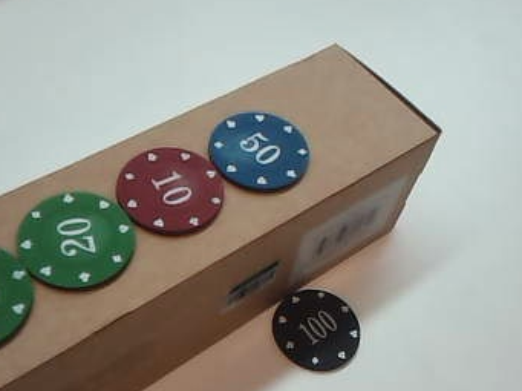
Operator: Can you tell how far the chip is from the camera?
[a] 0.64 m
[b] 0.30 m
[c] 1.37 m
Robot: b
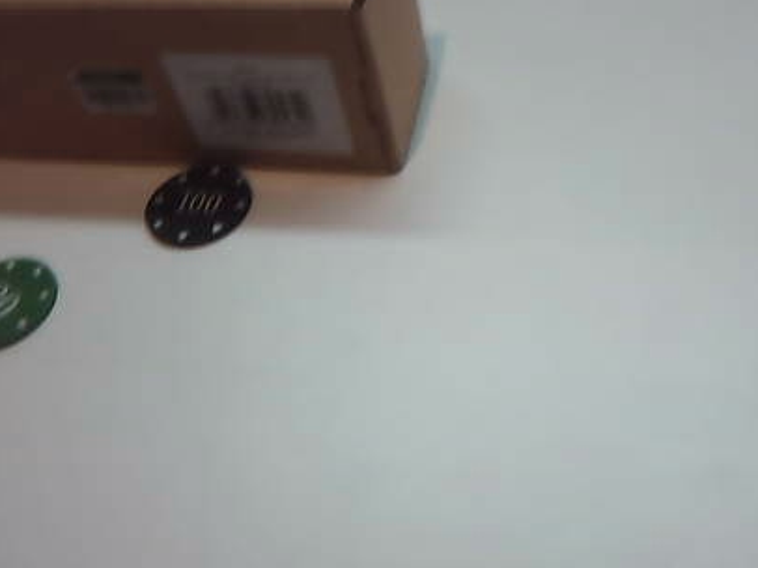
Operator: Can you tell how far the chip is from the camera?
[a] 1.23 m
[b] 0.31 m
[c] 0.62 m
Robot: b
